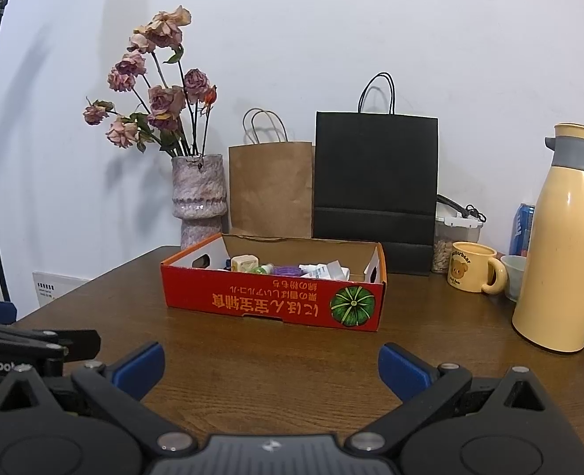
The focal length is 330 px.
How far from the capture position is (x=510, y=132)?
648 millimetres

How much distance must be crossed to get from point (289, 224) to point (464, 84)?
1.817ft

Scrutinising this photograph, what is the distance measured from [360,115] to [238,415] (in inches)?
22.81

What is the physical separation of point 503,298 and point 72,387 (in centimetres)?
65.8

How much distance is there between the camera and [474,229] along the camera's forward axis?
0.619 m

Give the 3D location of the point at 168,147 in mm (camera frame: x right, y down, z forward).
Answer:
(-285, -216, 713)

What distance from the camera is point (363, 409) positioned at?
10.72 inches

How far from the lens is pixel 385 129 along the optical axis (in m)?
0.620

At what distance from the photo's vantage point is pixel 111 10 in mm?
775

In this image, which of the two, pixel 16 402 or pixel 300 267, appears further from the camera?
pixel 300 267

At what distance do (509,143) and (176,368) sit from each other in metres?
0.834

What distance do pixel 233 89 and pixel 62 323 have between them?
0.661m

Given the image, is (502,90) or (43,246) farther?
(43,246)

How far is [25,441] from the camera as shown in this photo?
0.037 meters

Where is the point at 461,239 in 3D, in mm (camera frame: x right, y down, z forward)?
(361, -3, 634)

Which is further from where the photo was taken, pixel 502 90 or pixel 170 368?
pixel 502 90

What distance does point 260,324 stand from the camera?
1.459ft

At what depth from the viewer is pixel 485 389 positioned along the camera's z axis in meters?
0.075

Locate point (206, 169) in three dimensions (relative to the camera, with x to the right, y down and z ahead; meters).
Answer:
(-0.191, -0.157, 0.715)

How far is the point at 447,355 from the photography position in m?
0.359

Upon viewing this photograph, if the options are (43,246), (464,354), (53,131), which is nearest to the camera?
(464,354)

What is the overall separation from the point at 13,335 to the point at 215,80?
32.17 inches

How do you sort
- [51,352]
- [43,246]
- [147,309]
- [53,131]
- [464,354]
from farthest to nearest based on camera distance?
[43,246]
[53,131]
[147,309]
[464,354]
[51,352]
